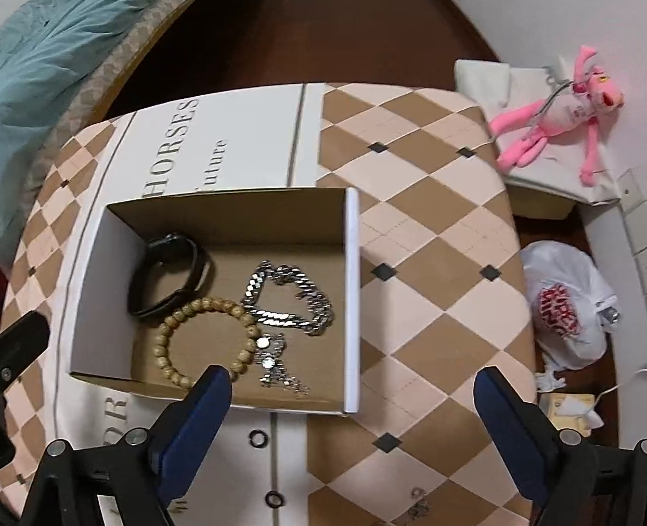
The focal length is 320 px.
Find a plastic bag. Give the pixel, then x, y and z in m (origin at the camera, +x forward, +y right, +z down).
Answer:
[568, 307], at (0.446, 0.434, 0.075)

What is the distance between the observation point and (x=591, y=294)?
1.522ft

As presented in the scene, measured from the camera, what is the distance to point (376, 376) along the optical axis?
0.201 meters

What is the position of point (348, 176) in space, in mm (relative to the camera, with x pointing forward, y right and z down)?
(263, 20, -73)

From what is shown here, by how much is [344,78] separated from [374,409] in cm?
108.1

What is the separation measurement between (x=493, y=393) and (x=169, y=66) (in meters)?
1.590

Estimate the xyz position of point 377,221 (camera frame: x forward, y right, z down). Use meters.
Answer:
(0.245, 0.041, -0.032)

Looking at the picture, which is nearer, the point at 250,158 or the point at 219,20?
the point at 250,158

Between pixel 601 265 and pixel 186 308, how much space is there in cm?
82.8

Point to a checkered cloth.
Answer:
(432, 266)

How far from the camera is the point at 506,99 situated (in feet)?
2.116

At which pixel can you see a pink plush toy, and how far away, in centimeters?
[563, 120], 51.5 centimeters

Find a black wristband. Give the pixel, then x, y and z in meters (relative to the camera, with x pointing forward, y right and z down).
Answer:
(167,276), at (0.238, -0.126, 0.009)

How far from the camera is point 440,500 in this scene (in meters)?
0.162

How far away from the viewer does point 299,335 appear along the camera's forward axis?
0.214m

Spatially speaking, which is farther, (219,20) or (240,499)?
(219,20)

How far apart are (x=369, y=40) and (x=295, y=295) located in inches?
50.94

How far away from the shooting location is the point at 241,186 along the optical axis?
268 mm

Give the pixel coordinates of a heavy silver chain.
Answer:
[292,302]

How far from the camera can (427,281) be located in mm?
223

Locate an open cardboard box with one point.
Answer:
(352, 292)

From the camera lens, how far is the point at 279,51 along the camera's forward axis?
108.2 cm
